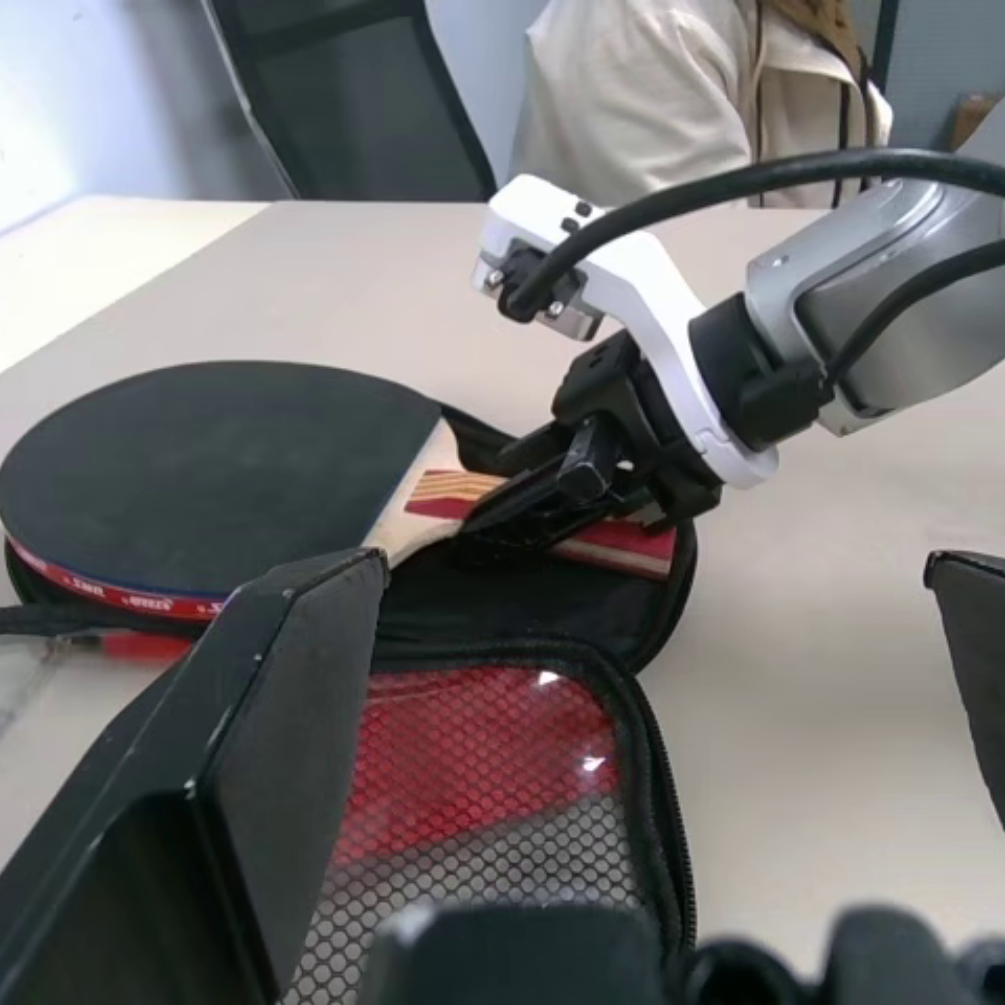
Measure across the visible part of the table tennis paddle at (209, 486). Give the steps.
Physical span ≈ 15.9 cm
Edge pixels: (12, 544), (442, 418)
Span in pixels = √((442 − 12)² + (544 − 418)²) = 448 px
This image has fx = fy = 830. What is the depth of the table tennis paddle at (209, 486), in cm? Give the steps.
Distance = focal length × physical span / span in pixels = 830 × 15.9 / 448 = 29.5 cm
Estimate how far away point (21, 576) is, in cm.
29.7
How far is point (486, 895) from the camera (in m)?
0.205
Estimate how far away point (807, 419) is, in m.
0.235
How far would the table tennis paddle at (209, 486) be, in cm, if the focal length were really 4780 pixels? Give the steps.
Distance = focal length × physical span / span in pixels = 4780 × 15.9 / 448 = 169.6 cm
